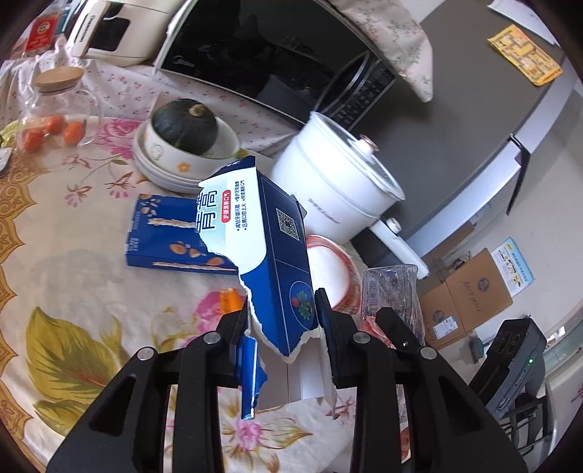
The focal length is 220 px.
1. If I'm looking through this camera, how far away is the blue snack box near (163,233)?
about 22.0 cm
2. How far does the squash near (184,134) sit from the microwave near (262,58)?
about 22.2 cm
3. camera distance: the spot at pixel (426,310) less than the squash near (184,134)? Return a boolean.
false
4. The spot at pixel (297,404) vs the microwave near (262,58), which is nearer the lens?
the spot at pixel (297,404)
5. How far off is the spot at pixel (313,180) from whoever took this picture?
about 34.4 cm
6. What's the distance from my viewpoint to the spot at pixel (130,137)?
about 29.7 cm
